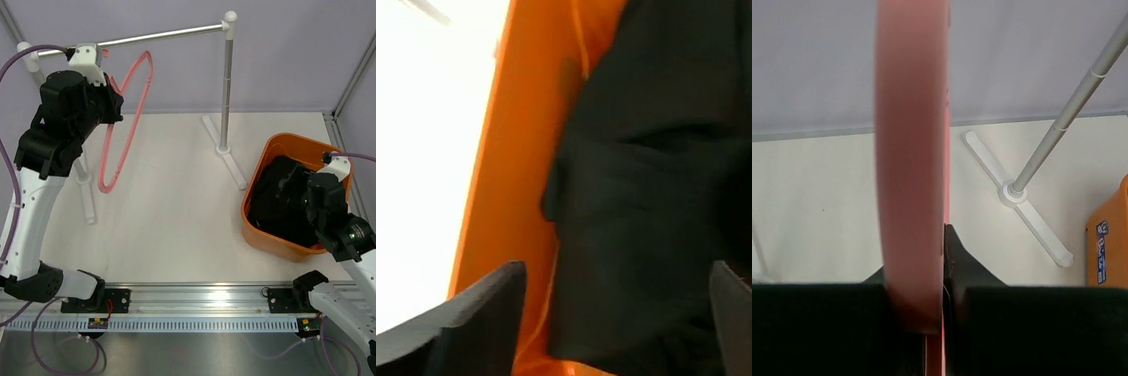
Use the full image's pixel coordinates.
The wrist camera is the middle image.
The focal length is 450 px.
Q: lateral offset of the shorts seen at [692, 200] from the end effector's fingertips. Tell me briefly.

It comes to 4 centimeters right.

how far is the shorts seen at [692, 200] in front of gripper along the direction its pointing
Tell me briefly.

It's 8 centimeters.

